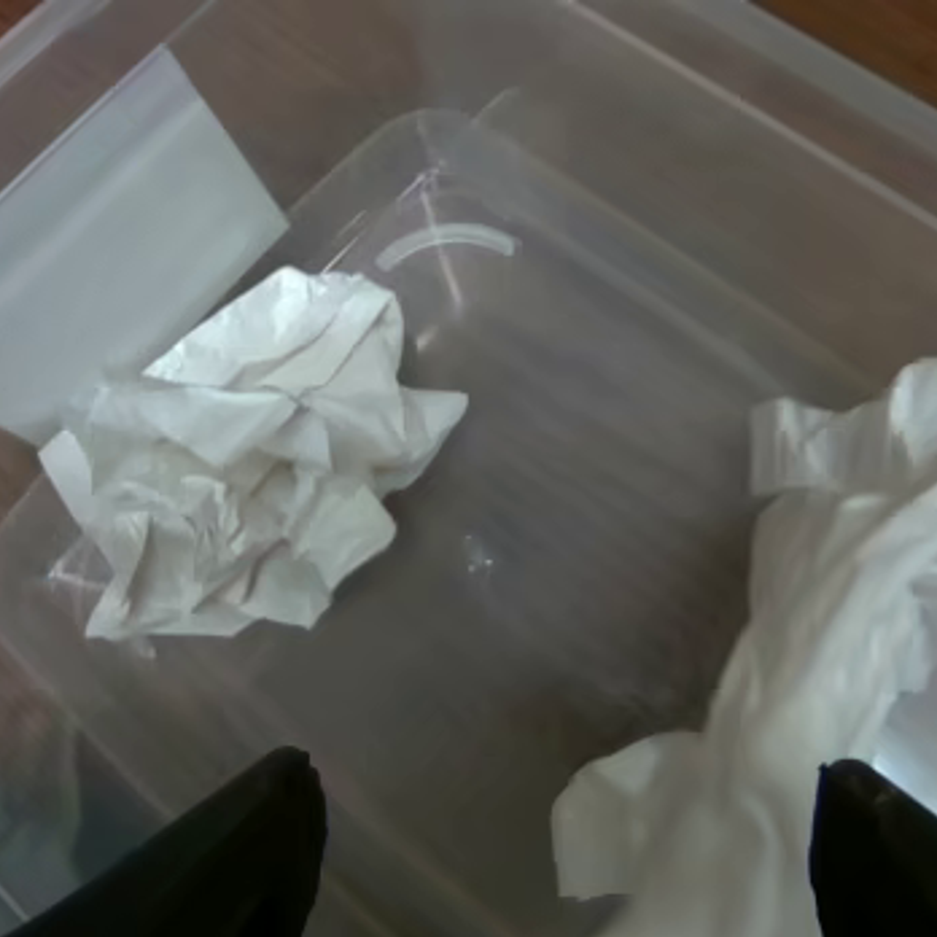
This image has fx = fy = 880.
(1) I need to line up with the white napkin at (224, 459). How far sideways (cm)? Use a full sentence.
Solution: Relative to the jaws, the side-to-side position of the white napkin at (224, 459) is 6.1 cm left.
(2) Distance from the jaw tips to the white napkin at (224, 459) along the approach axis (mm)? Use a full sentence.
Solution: Along the tool axis, the white napkin at (224, 459) sits beyond the tool tip by 72 mm.
